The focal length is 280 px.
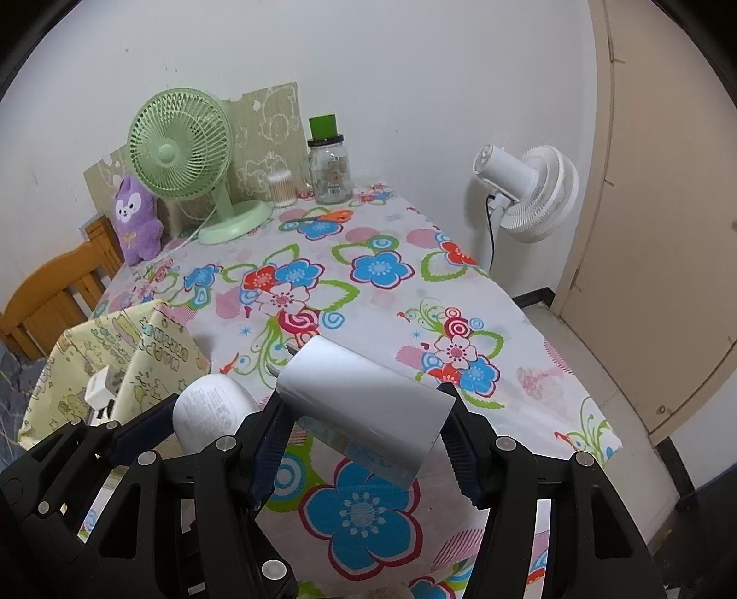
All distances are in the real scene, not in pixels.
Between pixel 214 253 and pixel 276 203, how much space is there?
7.66 inches

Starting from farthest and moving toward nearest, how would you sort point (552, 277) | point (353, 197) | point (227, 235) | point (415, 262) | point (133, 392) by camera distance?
point (552, 277) > point (353, 197) > point (227, 235) > point (415, 262) > point (133, 392)

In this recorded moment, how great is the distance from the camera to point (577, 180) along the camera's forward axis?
48.2cm

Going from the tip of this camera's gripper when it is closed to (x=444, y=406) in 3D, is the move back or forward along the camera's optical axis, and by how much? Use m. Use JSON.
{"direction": "back", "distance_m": 0.049}

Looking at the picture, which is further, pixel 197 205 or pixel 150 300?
pixel 197 205

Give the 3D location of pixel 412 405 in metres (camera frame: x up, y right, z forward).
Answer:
(-0.027, 0.014, 0.080)

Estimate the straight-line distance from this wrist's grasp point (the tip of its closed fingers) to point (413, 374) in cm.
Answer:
12.0

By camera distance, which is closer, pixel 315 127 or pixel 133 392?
pixel 133 392

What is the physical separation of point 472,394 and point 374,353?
99 mm

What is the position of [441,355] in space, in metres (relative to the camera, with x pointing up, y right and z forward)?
(-0.037, 0.070, 0.256)

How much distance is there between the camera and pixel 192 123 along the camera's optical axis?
0.30 metres

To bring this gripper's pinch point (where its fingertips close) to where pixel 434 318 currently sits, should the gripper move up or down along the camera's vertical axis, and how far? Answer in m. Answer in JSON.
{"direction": "up", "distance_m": 0.034}

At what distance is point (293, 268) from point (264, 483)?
1.129 ft

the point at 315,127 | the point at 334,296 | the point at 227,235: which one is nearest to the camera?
the point at 334,296

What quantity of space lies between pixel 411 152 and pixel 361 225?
35.5 cm

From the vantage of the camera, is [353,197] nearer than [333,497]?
No

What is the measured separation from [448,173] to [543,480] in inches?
32.00

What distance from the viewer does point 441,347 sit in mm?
263

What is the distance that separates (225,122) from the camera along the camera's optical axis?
0.33m

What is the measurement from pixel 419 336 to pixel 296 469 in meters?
0.17

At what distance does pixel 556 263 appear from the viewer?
1093 mm

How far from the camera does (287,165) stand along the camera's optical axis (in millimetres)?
591

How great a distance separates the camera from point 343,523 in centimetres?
15.7

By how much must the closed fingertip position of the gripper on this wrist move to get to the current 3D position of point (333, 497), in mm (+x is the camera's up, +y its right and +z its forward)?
(-93, -24, 43)

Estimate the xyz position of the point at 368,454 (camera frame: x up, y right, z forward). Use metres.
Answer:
(-0.044, 0.001, 0.084)

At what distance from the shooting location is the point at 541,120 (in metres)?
0.62

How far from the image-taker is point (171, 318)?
20.8 centimetres
